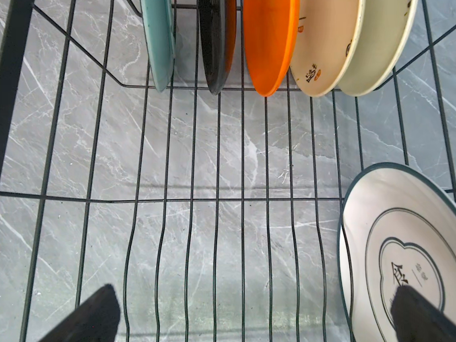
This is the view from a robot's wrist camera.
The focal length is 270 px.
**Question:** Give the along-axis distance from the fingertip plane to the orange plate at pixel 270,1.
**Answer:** It's 0.237 metres.

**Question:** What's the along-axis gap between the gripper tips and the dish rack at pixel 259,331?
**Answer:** About 0.106 metres.

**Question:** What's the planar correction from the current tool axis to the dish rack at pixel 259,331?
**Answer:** Go 0.002 metres right and 0.196 metres down.

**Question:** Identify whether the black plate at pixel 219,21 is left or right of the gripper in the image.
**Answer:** Easy: left.

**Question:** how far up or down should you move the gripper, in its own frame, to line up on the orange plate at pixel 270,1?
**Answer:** It's 0.086 metres up in the gripper's frame.

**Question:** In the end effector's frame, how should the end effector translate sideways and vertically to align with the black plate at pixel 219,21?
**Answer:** Shift 0.028 metres left and 0.074 metres up.

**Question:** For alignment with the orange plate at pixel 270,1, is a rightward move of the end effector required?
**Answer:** Yes.

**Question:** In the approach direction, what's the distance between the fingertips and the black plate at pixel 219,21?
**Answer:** Still 0.166 metres.

